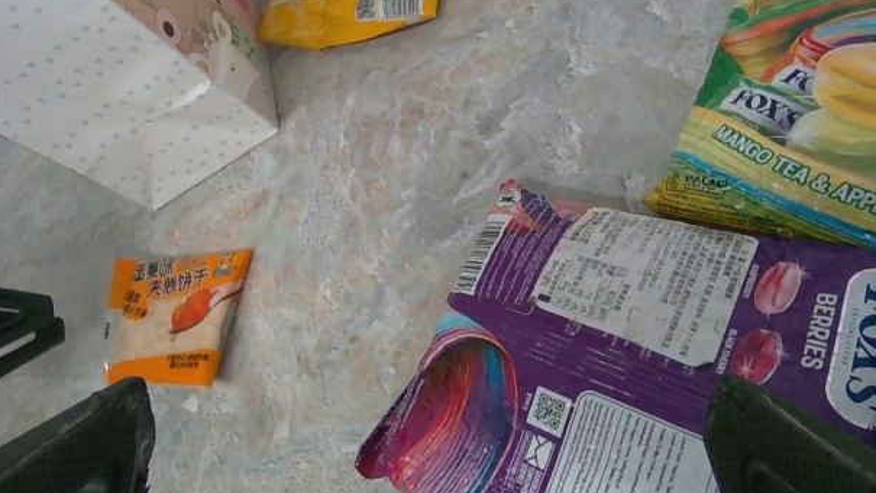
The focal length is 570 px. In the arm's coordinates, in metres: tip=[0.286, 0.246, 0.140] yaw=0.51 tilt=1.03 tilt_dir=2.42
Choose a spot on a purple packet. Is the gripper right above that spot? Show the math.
Purple packet: at (630, 374)
Going straight down, the gripper lands at: (581, 447)
Offset right in the image ~ 0.017 m
Offset up in the image ~ 0.020 m
Image right, in the arm's axes = (cos(yaw), sin(yaw)) = (cos(0.51), sin(0.51)) = (0.873, 0.488)
Image up, in the arm's axes = (-sin(yaw), cos(yaw)) = (-0.488, 0.873)
Move = offset right * image right + offset up * image up = 0.017 * (0.873, 0.488) + 0.020 * (-0.488, 0.873) = (0.005, 0.026) m
Goal = tip + move = (0.286, 0.246) + (0.005, 0.026) = (0.291, 0.272) m
Length of the move = sqrt(0.005**2 + 0.026**2) = 0.026 m
Lined up (within 0.02 m)? 0.026 >= 0.02, so no
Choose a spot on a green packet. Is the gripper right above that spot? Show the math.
Green packet: at (789, 70)
Going straight down, the gripper lands at: (581, 447)
Offset right in the image ~ 0.083 m
Offset up in the image ~ 0.115 m
Image right, in the arm's axes = (cos(yaw), sin(yaw)) = (cos(0.51), sin(0.51)) = (0.873, 0.488)
Image up, in the arm's axes = (-sin(yaw), cos(yaw)) = (-0.488, 0.873)
Move = offset right * image right + offset up * image up = 0.083 * (0.873, 0.488) + 0.115 * (-0.488, 0.873) = (0.016, 0.141) m
Goal = tip + move = (0.286, 0.246) + (0.016, 0.141) = (0.302, 0.387) m
Length of the move = sqrt(0.016**2 + 0.141**2) = 0.142 m
Lined up (within 0.02 m)? 0.142 >= 0.02, so no
